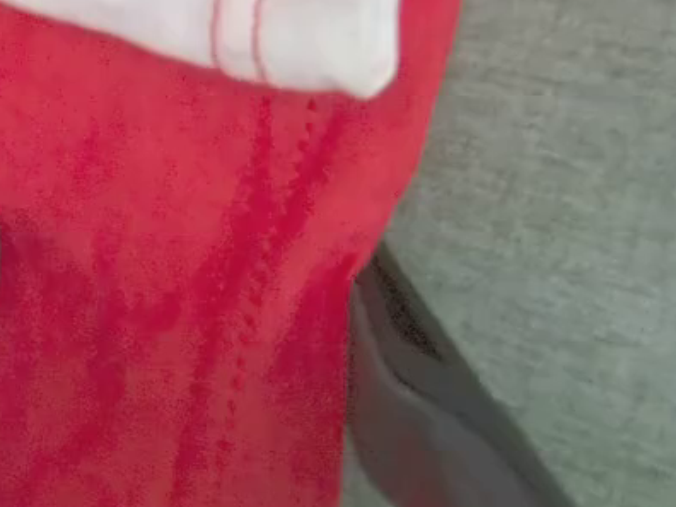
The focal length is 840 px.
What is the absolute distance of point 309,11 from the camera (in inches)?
3.31

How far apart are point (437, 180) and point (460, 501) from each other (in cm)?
3.3

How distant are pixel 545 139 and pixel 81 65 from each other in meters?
0.052

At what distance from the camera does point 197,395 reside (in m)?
0.105

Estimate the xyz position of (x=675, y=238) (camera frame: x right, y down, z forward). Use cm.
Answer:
(3.2, -0.2, 9.2)

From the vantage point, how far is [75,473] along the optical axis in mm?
110

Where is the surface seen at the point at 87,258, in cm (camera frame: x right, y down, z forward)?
(-3.1, 0.1, 10.3)

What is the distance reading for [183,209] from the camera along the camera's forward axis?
9.9cm

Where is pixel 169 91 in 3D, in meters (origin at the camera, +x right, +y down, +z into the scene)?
(-0.019, -0.019, 0.096)

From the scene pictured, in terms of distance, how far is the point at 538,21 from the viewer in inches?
3.50

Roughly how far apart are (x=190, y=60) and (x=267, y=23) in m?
0.010

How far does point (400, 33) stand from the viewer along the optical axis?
3.49 inches

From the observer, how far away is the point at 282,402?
10.4 cm

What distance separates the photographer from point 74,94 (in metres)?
0.098

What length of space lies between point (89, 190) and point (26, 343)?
2.3 centimetres

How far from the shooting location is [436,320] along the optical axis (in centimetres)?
9.0

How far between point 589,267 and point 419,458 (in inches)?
1.05

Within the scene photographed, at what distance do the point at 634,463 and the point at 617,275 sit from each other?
0.064 ft
